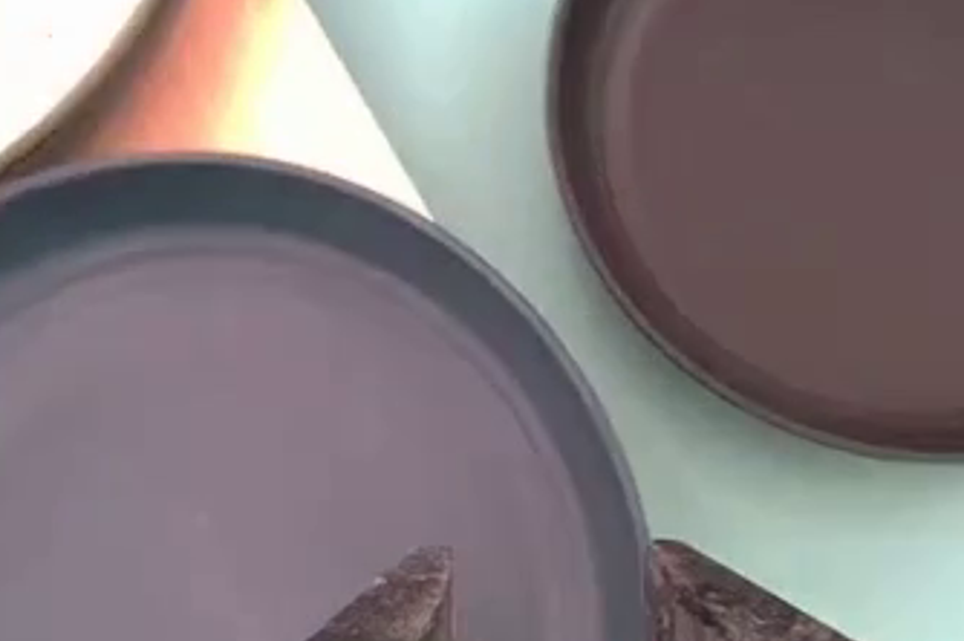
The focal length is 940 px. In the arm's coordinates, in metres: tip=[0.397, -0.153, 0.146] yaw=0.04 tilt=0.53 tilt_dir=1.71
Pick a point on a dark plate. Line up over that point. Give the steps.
Dark plate: pixel (945, 125)
Spot straight below the gripper: (551, 594)
Offset right in the image ~ 0.110 m
Offset up in the image ~ 0.126 m
Image right, in the arm's axes = (cos(yaw), sin(yaw)) = (cos(0.04), sin(0.04)) = (0.999, 0.040)
Image up, in the arm's axes = (-sin(yaw), cos(yaw)) = (-0.040, 0.999)
Move = offset right * image right + offset up * image up = 0.110 * (0.999, 0.040) + 0.126 * (-0.040, 0.999) = (0.105, 0.130) m
New position = tip + move = (0.397, -0.153) + (0.105, 0.130) = (0.502, -0.023) m
Distance to move = sqrt(0.105**2 + 0.130**2) = 0.167 m
Lined up before the move (within 0.02 m)? 0.167 >= 0.02, so no
